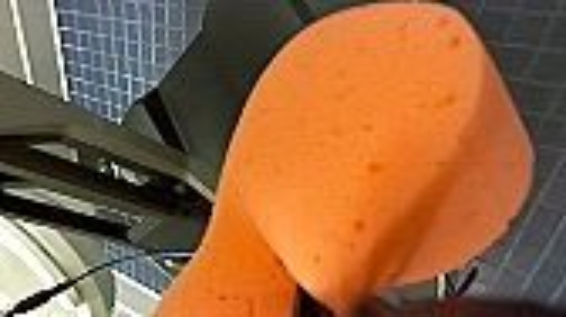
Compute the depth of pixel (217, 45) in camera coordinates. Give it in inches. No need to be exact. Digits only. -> 17
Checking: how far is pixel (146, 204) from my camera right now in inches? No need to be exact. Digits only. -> 12
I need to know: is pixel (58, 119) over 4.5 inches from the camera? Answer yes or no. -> Yes
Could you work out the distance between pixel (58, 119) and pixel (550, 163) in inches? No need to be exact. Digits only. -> 28
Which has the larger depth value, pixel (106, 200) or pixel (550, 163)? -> pixel (550, 163)
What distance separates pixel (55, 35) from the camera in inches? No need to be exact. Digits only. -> 39
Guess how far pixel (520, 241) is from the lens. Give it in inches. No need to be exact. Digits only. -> 22
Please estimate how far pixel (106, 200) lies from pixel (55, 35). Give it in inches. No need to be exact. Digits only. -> 41
